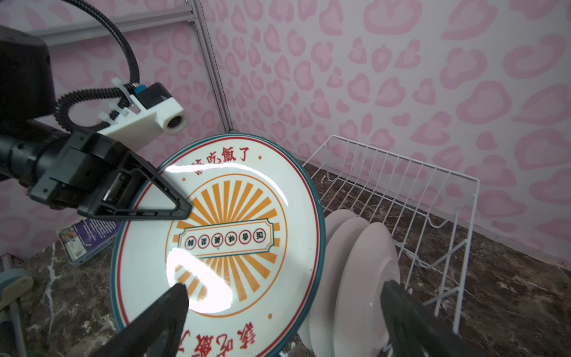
Operator: how far is the spot at 170,253 from the spot at 137,249 in real life
A rough figure will do.
Robot: ~3cm
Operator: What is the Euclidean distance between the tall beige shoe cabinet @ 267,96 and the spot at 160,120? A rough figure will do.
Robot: The camera can't see the tall beige shoe cabinet from here.
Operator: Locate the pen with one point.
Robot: No pen in view, so I can't say.
